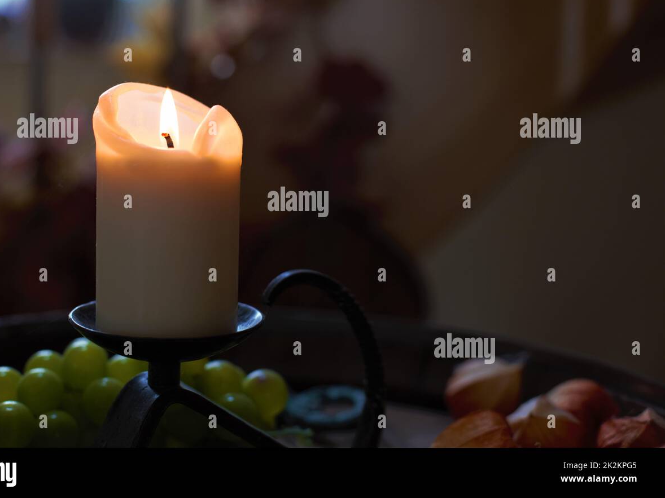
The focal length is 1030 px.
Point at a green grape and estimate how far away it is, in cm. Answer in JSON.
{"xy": [266, 393], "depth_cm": 56.0}
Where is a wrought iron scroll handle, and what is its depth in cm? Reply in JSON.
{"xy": [362, 337], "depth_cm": 52.1}
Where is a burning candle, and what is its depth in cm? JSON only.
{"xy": [165, 215], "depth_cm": 43.6}
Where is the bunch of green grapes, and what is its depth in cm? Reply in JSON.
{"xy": [40, 396], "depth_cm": 52.2}
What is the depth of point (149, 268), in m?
0.438
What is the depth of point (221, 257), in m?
0.449
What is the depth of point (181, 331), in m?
0.438
